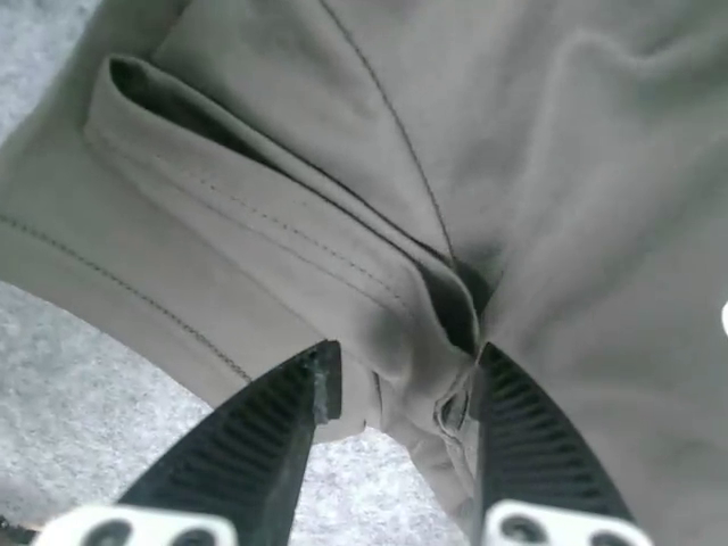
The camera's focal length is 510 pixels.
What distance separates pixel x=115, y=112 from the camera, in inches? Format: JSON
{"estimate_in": 4.4}

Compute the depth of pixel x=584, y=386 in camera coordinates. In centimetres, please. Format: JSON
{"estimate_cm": 14.5}

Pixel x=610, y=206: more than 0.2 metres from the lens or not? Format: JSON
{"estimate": false}

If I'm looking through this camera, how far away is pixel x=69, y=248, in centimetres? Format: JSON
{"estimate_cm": 13.7}

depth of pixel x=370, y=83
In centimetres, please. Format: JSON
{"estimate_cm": 10.7}

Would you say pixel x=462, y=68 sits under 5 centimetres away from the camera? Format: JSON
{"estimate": false}

